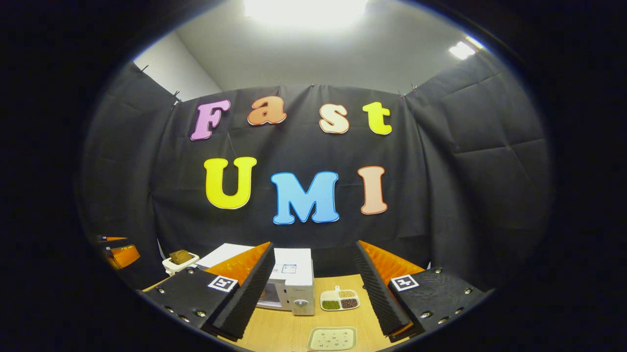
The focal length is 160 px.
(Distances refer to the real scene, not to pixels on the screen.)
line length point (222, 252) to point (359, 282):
26 inches.
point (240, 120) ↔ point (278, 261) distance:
34 inches.
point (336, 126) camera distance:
34 inches.
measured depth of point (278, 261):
19 inches.
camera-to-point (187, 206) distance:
27 inches.
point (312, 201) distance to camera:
31 inches.
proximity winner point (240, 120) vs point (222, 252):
Point (222, 252).
